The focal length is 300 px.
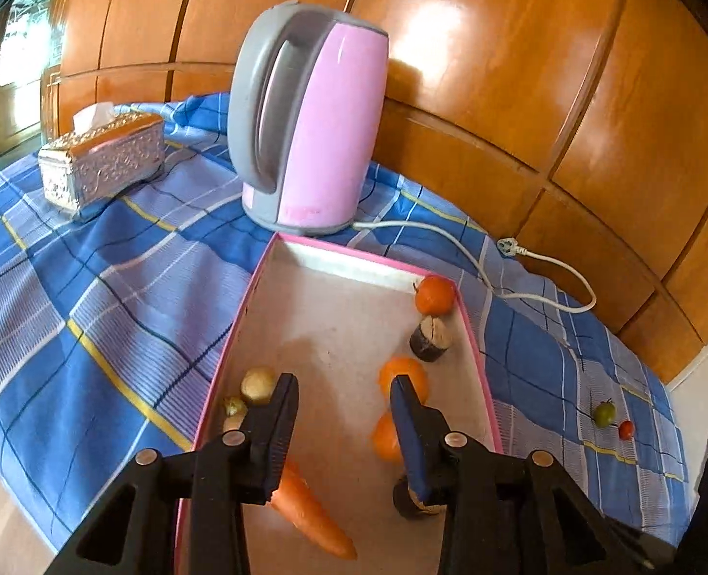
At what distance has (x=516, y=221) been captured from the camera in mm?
449

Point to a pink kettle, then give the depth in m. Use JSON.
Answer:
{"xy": [307, 115], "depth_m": 0.233}

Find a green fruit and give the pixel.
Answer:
(604, 414)

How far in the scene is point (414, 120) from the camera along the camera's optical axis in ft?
1.347

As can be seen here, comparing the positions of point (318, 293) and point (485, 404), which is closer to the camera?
point (485, 404)

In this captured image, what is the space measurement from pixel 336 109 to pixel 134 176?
28.6cm

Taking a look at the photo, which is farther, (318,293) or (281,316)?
(318,293)

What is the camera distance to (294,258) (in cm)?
27.8

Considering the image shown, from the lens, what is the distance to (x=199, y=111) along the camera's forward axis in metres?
0.467

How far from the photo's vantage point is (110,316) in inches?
6.73

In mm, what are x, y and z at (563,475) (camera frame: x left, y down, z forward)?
(-57, 49, 53)

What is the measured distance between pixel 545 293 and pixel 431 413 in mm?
441

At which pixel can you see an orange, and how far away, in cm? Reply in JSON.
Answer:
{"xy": [387, 439], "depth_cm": 16.0}

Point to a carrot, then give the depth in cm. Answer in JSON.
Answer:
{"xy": [314, 519], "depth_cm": 11.4}

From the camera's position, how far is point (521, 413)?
0.783ft

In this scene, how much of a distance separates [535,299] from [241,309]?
41.3 cm

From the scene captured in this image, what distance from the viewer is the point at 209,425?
0.134m

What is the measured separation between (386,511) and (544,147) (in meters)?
0.508

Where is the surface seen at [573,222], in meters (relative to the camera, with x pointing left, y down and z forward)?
(-0.381, -0.118, 0.408)

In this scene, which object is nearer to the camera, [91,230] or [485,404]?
[485,404]

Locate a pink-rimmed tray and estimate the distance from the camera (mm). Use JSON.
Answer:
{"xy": [258, 276], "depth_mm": 227}

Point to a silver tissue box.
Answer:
(103, 159)

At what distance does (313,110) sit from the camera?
0.231 meters
